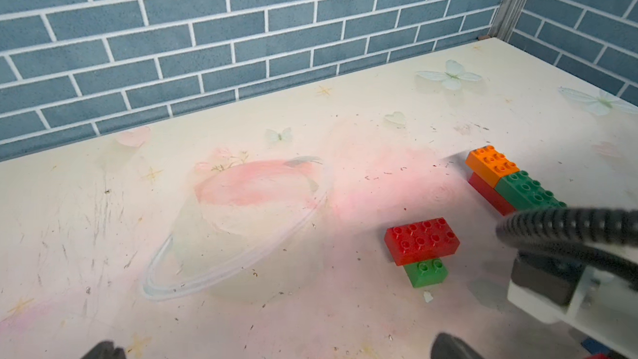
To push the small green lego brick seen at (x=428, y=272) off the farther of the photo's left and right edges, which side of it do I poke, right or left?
Right.
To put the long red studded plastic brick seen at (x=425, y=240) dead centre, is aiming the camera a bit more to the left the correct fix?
No.
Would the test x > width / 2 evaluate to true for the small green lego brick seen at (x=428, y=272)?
Yes.
